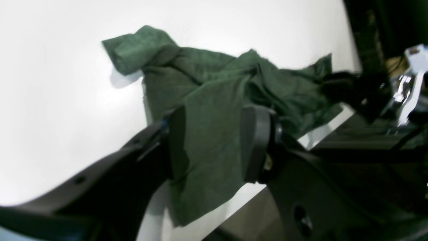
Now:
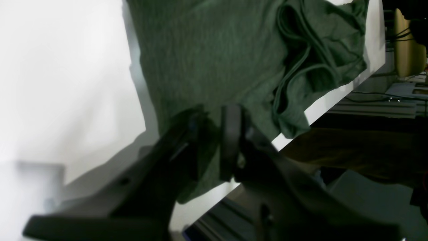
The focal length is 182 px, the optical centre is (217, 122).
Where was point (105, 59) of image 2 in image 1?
[138, 115]
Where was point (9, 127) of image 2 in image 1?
[81, 158]
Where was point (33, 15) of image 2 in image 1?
[102, 94]
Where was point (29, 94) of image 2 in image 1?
[95, 138]
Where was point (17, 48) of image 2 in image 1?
[92, 113]
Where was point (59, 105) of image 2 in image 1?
[109, 144]
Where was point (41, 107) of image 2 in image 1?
[100, 146]
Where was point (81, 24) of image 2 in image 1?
[126, 97]
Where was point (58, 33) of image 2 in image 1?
[113, 103]
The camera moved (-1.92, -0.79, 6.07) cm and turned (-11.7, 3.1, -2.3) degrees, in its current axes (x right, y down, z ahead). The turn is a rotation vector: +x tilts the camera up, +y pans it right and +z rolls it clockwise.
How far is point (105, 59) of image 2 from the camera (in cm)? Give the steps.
In image 1: (138, 115)
Lens distortion: small
With the camera's turn undone = (138, 115) rotated by (11.7, -3.1, 2.3) degrees = (124, 73)
Shift in x = 124 − 105 = 19 px
Pixels from centre = 124 − 217 = -93 px
Depth = (focal length × move right − pixels from centre × move ahead) / shift = (182 × (-1.92) − (-93) × 6.07) / 19 = (-349.44 − (-564.51)) / 19 = 215.07 / 19 = 11.3 cm
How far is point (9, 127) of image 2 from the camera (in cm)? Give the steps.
In image 1: (81, 158)
Lens distortion: too large to triangulate
Depth ≈ 9.1 cm
